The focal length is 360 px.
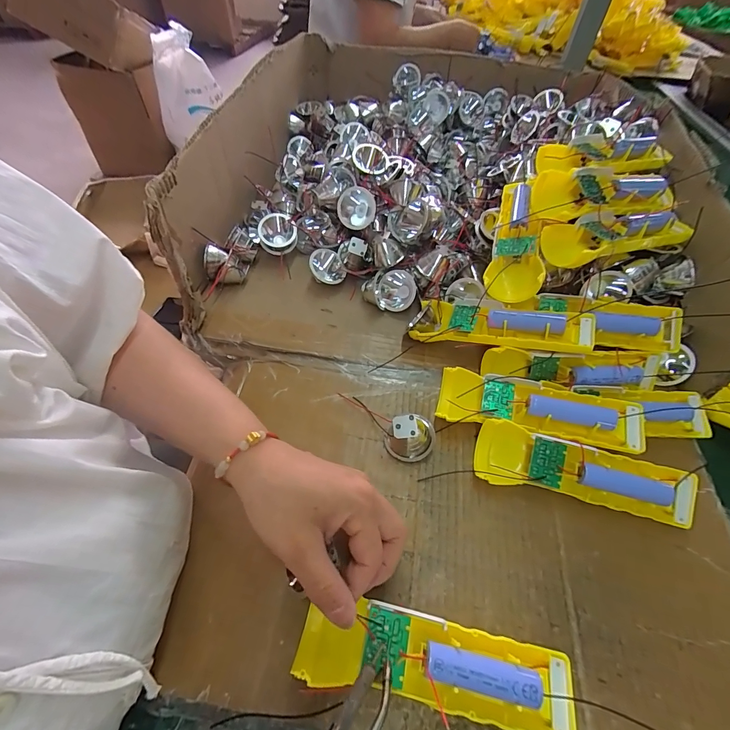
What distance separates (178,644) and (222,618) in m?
0.03

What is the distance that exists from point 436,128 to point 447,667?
62.7 cm

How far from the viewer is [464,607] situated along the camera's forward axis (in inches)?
9.75

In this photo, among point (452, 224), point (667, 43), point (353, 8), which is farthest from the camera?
point (667, 43)

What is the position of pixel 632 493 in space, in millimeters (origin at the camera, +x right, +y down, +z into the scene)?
(197, 95, 267)

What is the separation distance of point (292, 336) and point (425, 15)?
83.4 cm

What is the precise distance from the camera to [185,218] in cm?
34.2

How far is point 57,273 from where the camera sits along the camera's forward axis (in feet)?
0.68

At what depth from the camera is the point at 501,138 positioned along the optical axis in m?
0.53

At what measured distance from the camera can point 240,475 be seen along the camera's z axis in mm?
217

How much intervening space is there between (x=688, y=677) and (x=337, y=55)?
30.13 inches

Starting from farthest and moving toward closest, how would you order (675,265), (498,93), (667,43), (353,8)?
(667,43)
(353,8)
(498,93)
(675,265)

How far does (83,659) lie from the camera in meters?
0.16

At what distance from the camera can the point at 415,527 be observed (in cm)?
27.9

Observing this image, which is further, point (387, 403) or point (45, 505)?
point (387, 403)

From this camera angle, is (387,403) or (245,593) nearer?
(245,593)

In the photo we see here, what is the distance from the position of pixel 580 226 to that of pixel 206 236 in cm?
36.3

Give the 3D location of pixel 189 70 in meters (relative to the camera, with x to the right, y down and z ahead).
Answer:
(-0.523, -0.877, 1.079)

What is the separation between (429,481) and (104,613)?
0.722 ft

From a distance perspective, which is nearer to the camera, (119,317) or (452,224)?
(119,317)

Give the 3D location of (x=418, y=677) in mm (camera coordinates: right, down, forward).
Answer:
(31, 180, 209)

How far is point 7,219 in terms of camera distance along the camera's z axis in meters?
0.19

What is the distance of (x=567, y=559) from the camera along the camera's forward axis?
263mm
